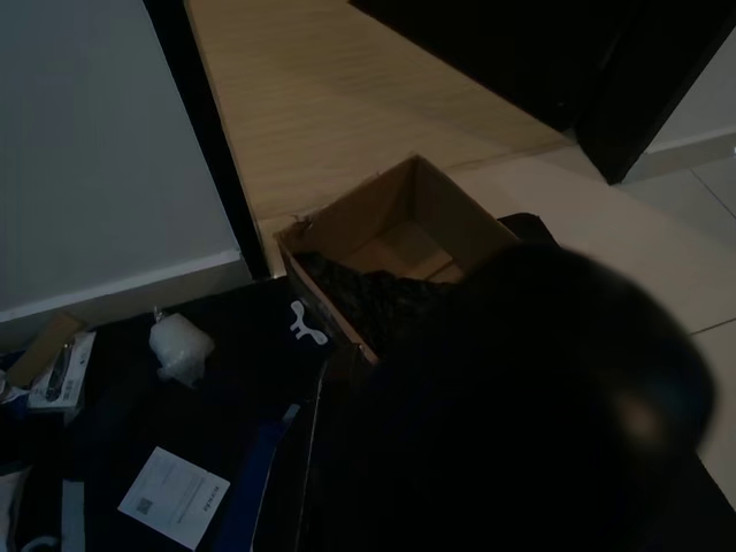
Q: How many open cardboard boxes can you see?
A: One.
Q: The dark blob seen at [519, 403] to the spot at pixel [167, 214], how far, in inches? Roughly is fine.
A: 21
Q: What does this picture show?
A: It shows a dim indoor floor with an open cardboard box near a doorway, various small items scattered on a dark surface, and a large blurry dark shape in the foreground.
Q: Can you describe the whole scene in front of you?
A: You are looking down at a dimly lit floor beside a pale wall and a doorway, with wood-look flooring beyond it and light tiles to the right. An open brown cardboard box with dark material inside sits near the middle, and a dark surface on the left holds a white wrapped bundle, a printed white card and other small items. A large, blurry black shape blocks much of the lower right.
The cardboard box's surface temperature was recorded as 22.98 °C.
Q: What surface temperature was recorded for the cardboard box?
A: The cardboard box's surface temperature was recorded as 22.98 °C.
